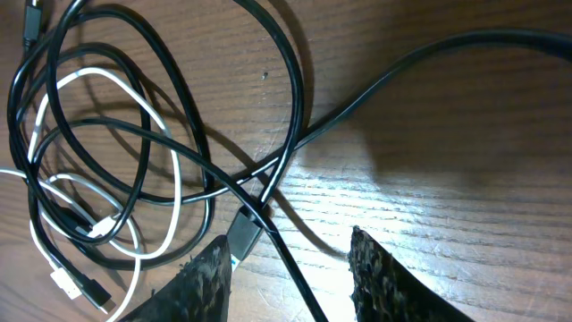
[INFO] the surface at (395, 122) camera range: 0.109 m.
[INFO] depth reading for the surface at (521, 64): 0.090 m.
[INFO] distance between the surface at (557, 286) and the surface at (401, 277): 0.084 m.
